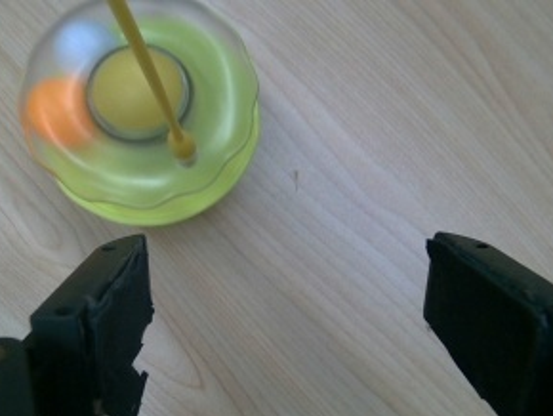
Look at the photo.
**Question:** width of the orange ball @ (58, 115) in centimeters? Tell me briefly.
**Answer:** The breadth of the orange ball @ (58, 115) is about 2.1 centimeters.

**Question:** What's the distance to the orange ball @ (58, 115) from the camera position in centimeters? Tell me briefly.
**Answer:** Seen from the camera, the orange ball @ (58, 115) lies at a depth of 14.3 centimeters.

